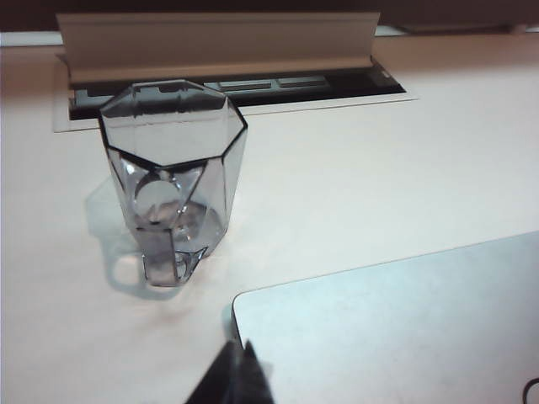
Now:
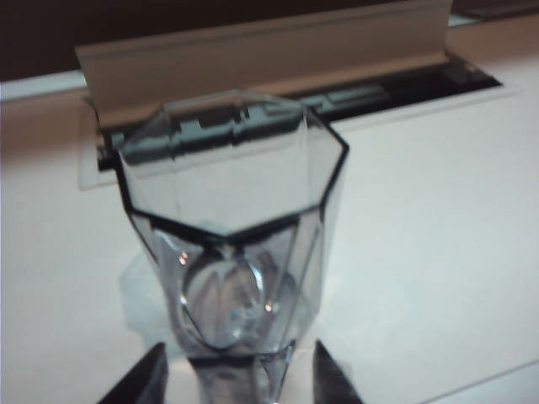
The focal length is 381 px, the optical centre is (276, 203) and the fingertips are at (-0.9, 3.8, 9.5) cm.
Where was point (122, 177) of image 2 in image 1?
[102, 125]
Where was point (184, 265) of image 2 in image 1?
[137, 180]
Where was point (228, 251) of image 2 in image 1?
[164, 174]
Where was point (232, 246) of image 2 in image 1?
[167, 172]
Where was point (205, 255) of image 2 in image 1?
[150, 175]
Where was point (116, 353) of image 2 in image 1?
[81, 249]
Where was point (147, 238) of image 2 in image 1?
[116, 164]
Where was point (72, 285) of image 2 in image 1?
[47, 202]
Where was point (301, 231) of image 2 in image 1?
[207, 169]
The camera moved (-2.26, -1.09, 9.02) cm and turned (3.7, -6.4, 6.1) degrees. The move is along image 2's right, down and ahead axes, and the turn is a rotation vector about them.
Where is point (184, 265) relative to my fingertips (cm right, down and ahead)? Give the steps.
In image 1: (137, 180)
Lens distortion: small
Corrected for the turn = (137, 180) rotated by (-3.7, 6.4, -6.1) degrees = (183, 217)
Disparity in y = 217 - 265 = -48 px
Pixels from centre = 217 - 203 = 14 px
Depth = (focal length * move down - pixels from centre * move ahead) / disparity = (381 * (-1.09) - 14 * 9.02) / (-48) = (-415.29 - 126.28) / (-48) = -541.57 / (-48) = 11.3 cm
Right of the camera = (x - centre x) * depth / focal length = (184 - 276) * 11.3 / 381 = -2.7 cm
Down from the camera = (y - centre y) * depth / focal length = (265 - 203) * 11.3 / 381 = 1.8 cm
Offset = (right, down, depth) - fingertips = (-2.7, 1.8, 11.3) - (-0.9, 3.8, 9.5) = (-1.8, -2.0, 1.8) cm
Would the fingertips close on that exact spot? no
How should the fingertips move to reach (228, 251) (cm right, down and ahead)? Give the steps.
In image 1: (164, 174)
Lens distortion: small
Corrected for the turn = (164, 174) rotated by (-3.7, 6.4, -6.1) degrees = (208, 209)
Disparity in y = 209 - 251 = -42 px
Pixels from centre = 209 - 203 = 6 px
Depth = (focal length * move down - pixels from centre * move ahead) / disparity = (381 * (-1.09) - 6 * 9.02) / (-42) = (-415.29 - 54.12) / (-42) = -469.41 / (-42) = 11.2 cm
Right of the camera = (x - centre x) * depth / focal length = (228 - 276) * 11.2 / 381 = -1.4 cm
Down from the camera = (y - centre y) * depth / focal length = (251 - 203) * 11.2 / 381 = 1.4 cm
Offset = (right, down, depth) - fingertips = (-1.4, 1.4, 11.2) - (-0.9, 3.8, 9.5) = (-0.5, -2.4, 1.7) cm
Would the fingertips close on that exact spot? no
